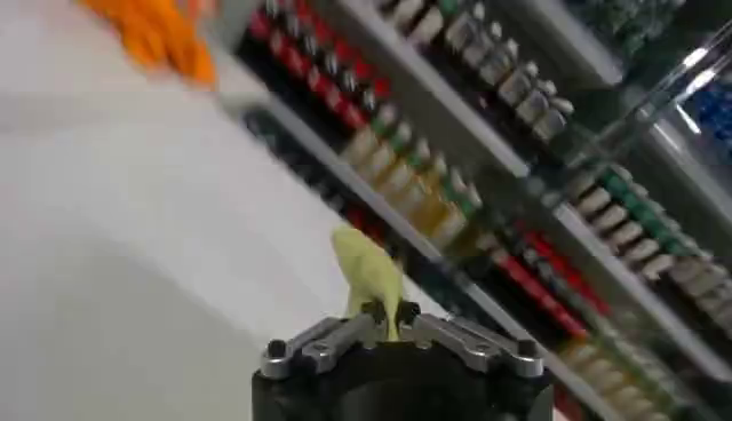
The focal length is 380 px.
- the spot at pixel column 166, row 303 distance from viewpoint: 27.2 centimetres
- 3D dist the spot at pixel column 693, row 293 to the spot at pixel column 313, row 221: 130.9 centimetres
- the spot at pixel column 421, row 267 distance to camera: 123.8 centimetres
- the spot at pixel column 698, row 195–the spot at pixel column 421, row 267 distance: 88.7 centimetres
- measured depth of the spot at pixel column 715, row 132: 109.3 centimetres
